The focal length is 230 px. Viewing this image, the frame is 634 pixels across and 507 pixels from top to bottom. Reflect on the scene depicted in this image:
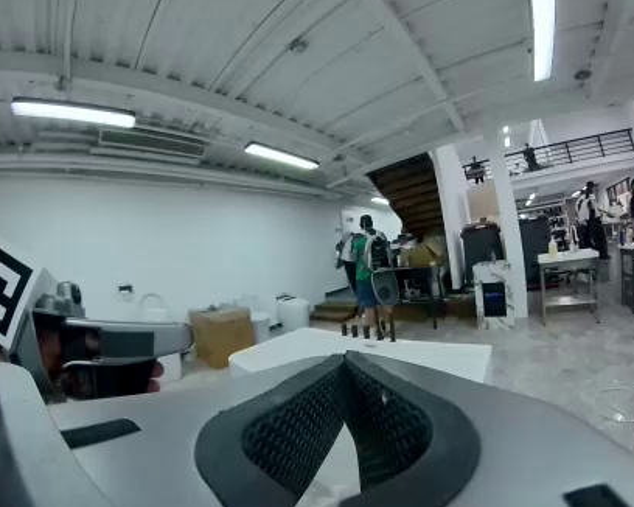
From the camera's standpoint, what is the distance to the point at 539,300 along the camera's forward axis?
2.399m

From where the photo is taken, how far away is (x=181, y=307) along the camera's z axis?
10.349 ft

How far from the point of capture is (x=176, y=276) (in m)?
3.163

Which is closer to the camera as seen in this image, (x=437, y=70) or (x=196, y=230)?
(x=437, y=70)

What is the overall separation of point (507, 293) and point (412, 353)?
1.969 meters

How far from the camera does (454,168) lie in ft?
13.832

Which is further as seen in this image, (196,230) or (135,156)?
(196,230)

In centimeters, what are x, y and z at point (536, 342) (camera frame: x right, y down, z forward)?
(220.9, 96.3, 172.6)

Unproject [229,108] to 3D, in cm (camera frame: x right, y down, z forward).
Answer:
(-94.3, -148.3, 214.9)

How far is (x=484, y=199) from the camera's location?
4.063 m

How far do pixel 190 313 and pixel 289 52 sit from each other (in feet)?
11.003

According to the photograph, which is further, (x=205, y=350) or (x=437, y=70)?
(x=205, y=350)

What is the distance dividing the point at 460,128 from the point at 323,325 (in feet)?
12.534

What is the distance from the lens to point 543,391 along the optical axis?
1093mm

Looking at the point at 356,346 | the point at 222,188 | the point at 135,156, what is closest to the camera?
the point at 356,346

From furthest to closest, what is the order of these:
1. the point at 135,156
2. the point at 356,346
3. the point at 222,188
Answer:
the point at 222,188 → the point at 135,156 → the point at 356,346

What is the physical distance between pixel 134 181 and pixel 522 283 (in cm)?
537.1

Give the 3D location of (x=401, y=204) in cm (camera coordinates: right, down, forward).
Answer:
(188.0, -109.3, 494.2)

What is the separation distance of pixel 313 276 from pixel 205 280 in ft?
7.354

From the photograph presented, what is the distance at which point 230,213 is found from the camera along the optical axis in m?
3.857

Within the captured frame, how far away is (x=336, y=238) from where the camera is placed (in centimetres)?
569.9

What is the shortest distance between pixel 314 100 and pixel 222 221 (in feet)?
7.754

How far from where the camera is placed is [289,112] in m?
2.574
